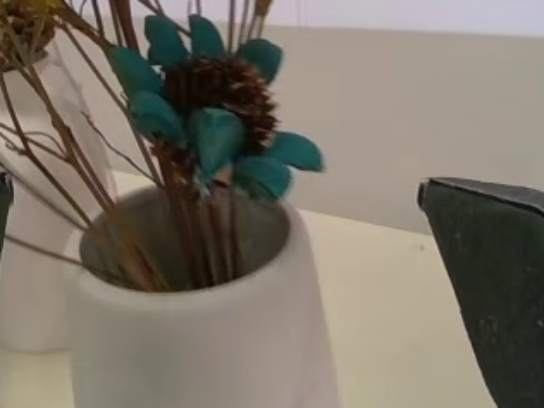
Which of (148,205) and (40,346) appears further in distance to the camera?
(40,346)

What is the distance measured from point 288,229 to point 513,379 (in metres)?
0.080

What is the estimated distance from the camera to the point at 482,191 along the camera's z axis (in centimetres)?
9.3

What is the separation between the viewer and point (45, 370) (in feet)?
1.062

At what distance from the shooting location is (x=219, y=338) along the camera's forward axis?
0.482ft

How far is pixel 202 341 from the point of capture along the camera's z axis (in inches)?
5.80

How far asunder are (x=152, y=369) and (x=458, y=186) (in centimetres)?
8.4

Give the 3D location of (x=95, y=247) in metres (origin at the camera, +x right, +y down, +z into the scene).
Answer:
(-0.045, 0.011, 0.173)

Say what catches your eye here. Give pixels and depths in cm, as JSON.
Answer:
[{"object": "tall vase", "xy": [198, 336], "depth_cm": 14.7}]

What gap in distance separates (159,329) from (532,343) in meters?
0.084

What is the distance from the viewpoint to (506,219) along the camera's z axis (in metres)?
0.088

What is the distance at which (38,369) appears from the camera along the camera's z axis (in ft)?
1.062

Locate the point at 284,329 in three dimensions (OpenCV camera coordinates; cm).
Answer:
(0.2, 2.7, 15.2)

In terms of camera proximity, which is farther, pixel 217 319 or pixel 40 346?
pixel 40 346

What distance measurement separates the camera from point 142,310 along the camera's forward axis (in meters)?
0.148

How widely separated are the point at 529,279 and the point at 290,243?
0.258ft

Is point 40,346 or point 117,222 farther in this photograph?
point 40,346

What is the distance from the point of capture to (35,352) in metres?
0.331
